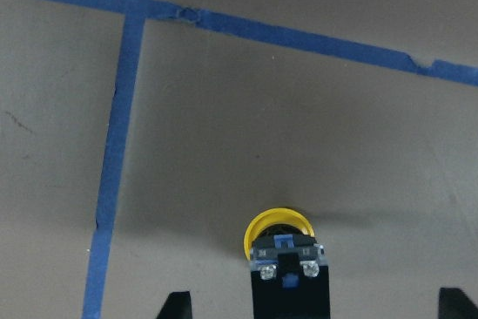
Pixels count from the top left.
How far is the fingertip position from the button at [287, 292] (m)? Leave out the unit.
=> 0.013
